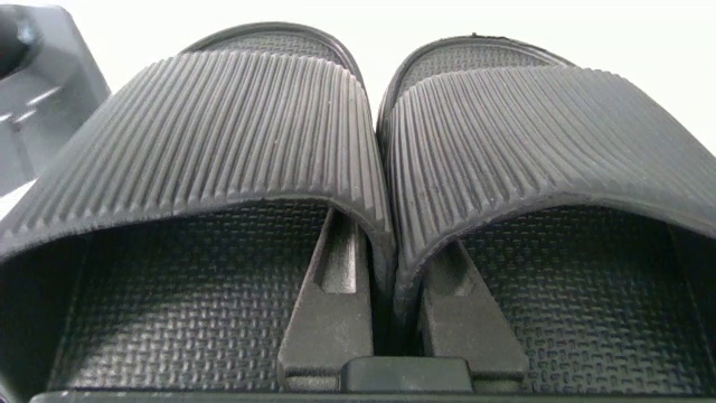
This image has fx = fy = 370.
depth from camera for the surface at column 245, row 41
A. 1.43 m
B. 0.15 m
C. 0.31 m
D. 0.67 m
B
